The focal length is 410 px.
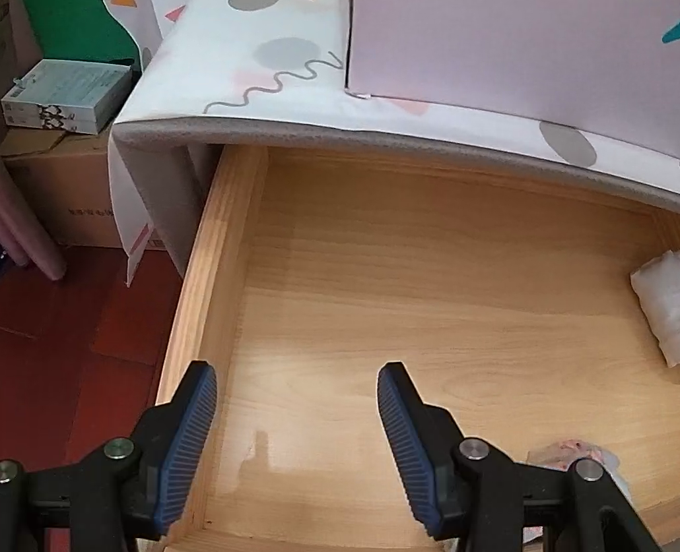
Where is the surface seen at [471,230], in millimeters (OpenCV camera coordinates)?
(104, -35, 308)

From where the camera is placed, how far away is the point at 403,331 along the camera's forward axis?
26.5 cm

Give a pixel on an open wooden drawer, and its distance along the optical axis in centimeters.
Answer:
(467, 334), 26.8 centimeters

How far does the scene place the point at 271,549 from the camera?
168 millimetres

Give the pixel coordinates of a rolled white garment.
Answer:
(675,317)

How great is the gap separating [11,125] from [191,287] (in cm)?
54.3

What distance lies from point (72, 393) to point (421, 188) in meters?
0.576

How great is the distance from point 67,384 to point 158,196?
1.672 feet

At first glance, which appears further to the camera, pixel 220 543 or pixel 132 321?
pixel 132 321

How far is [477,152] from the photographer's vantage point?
0.155 metres

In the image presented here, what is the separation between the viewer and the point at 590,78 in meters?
0.142

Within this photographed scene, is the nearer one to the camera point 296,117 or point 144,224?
point 296,117

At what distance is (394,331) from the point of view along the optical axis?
26.4cm

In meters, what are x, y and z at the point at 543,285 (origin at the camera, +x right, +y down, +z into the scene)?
(0.160, 0.009, 0.291)

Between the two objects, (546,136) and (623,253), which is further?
(623,253)

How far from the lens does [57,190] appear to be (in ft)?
1.596

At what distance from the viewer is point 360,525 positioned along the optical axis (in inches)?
8.06

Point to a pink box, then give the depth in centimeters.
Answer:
(532,3), 11.6 centimeters

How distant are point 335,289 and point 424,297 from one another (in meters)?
0.063

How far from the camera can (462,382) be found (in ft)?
0.826
